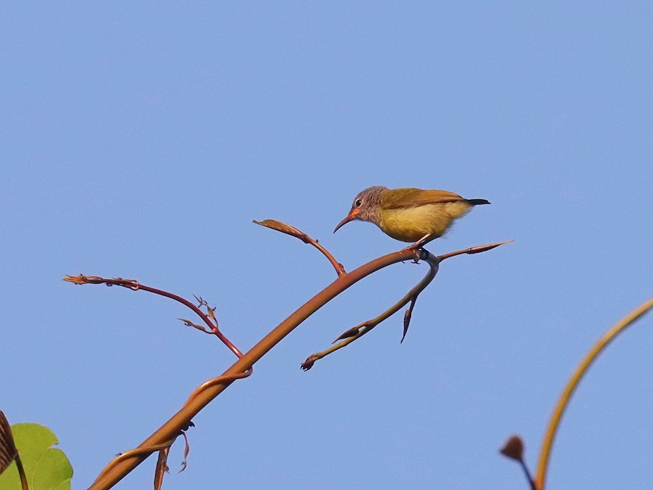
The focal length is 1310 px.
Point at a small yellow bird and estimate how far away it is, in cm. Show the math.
Position in the image: (410, 212)
Edge pixels: (350, 212), (490, 203)
Apparent span = sqrt((490 - 350)^2 + (212 - 203)^2) = 140 px
True span: about 8.6 cm
Distance = focal length * true span / apparent span = 1310 * 8.6 / 140 = 80.5 cm
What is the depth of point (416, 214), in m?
0.794
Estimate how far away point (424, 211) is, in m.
0.792
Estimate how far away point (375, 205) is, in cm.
82.7
